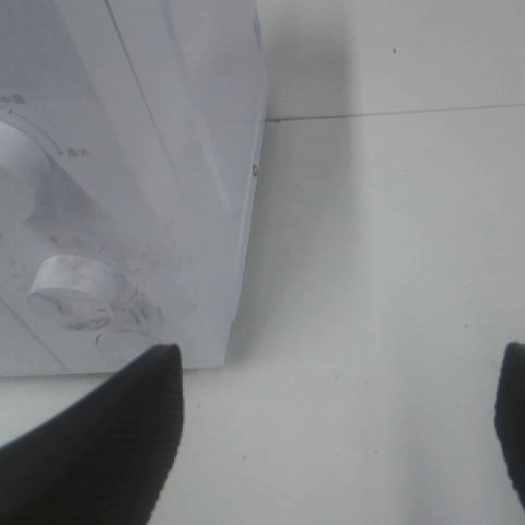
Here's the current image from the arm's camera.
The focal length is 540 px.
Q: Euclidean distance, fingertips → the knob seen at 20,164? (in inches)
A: The knob seen at 20,164 is 5.5 in away.
